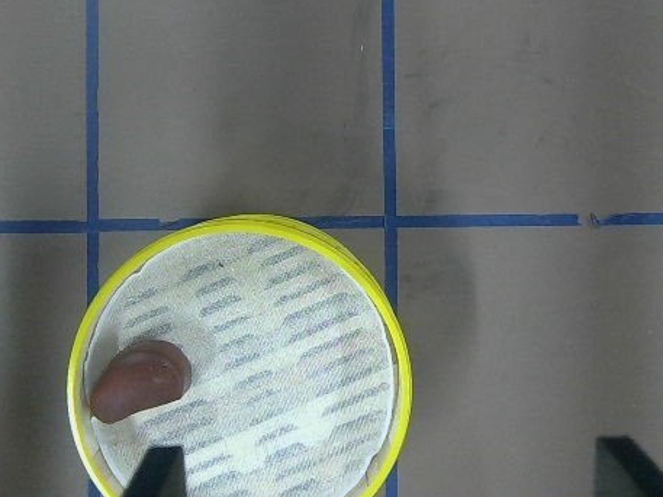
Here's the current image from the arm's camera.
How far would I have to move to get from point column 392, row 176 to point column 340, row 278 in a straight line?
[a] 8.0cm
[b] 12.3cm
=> b
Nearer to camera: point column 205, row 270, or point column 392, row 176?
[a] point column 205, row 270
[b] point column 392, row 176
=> a
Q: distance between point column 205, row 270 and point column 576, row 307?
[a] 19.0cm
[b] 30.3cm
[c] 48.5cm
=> b
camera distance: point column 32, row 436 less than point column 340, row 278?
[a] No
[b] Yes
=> a
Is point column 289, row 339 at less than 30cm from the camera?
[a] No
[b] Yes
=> a
